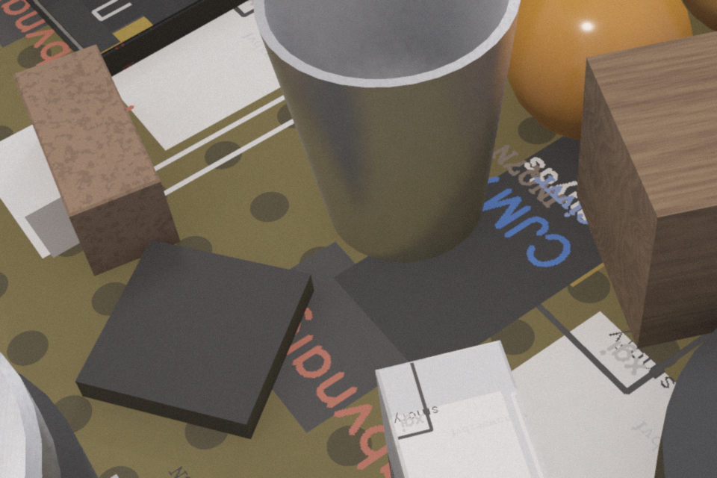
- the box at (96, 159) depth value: 40 centimetres
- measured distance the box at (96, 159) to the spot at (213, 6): 11 centimetres
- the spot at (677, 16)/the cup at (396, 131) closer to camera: the cup at (396, 131)
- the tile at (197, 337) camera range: 38 centimetres
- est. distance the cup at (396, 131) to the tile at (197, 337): 9 centimetres
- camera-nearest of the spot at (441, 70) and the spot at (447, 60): the spot at (441, 70)
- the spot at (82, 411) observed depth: 38 centimetres
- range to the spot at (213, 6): 48 centimetres
